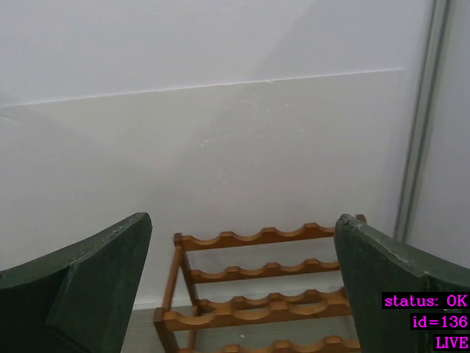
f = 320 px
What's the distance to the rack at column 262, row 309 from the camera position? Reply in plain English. It's about 0.542m away.
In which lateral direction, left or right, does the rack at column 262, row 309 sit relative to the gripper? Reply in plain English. Hmm, right.
